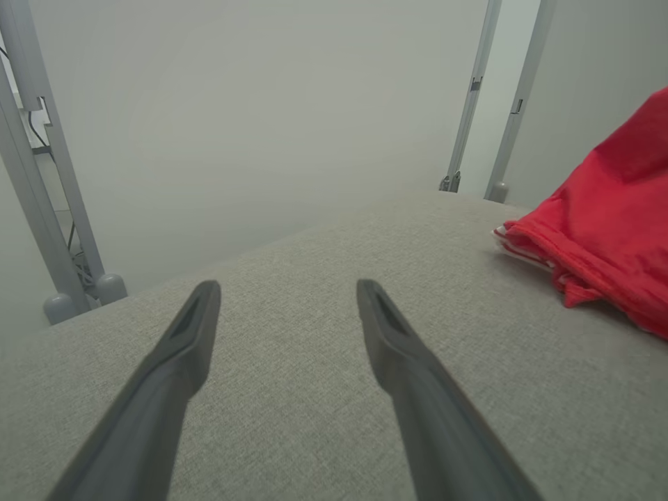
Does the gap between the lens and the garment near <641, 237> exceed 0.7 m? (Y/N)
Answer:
N
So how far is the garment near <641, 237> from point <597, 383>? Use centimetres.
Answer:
Approx. 14.7 cm
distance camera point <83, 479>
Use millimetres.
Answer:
Approx. 44 mm
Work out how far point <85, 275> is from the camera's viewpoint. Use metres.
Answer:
Approx. 0.488 m
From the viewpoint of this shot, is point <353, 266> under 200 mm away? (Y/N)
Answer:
N
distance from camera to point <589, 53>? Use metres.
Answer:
Approx. 0.828 m
